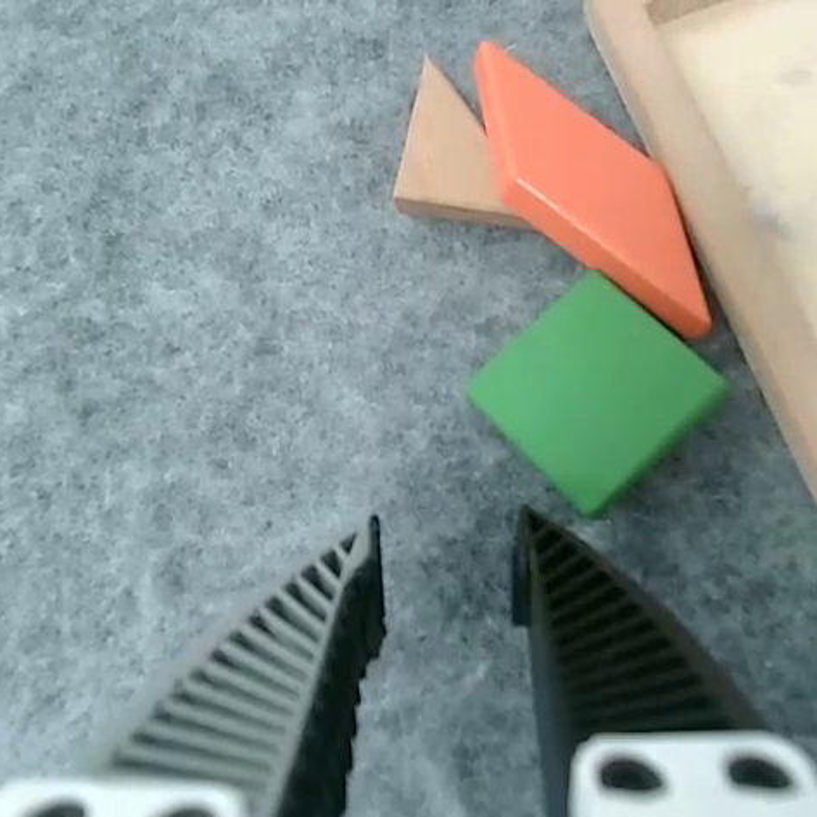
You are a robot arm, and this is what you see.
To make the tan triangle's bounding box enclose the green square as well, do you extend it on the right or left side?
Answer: right
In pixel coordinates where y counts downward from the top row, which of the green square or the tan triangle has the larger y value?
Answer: the green square
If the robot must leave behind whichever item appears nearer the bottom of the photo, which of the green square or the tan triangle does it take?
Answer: the tan triangle
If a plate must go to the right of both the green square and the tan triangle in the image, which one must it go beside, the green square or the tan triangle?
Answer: the green square
